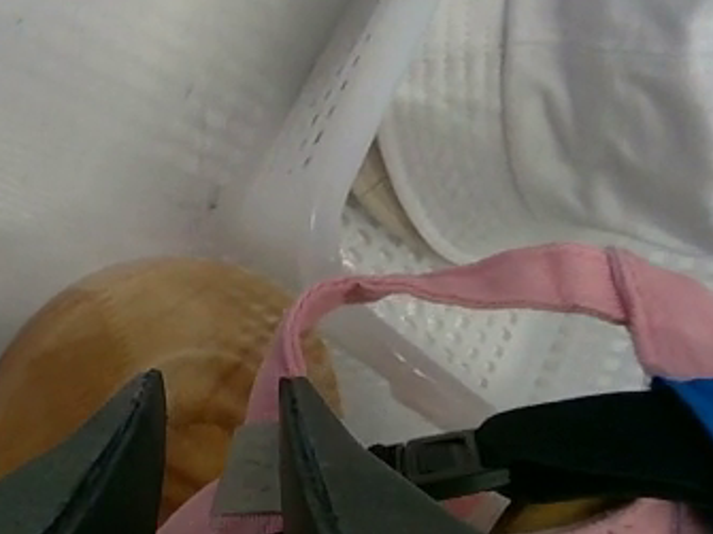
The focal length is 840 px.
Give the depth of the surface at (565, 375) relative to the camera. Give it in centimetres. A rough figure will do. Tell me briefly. About 44 centimetres from the camera.
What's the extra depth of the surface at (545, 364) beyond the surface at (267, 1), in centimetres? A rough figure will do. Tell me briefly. 11 centimetres behind.
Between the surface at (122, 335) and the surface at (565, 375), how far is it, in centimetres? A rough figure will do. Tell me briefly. Looks like 24 centimetres.
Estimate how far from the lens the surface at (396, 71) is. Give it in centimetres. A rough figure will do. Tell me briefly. The surface at (396, 71) sits about 25 centimetres away.
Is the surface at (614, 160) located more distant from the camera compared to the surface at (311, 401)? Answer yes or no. yes
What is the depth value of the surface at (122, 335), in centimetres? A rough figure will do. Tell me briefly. 29 centimetres.
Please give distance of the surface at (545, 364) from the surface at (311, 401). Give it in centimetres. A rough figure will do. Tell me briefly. Roughly 34 centimetres.
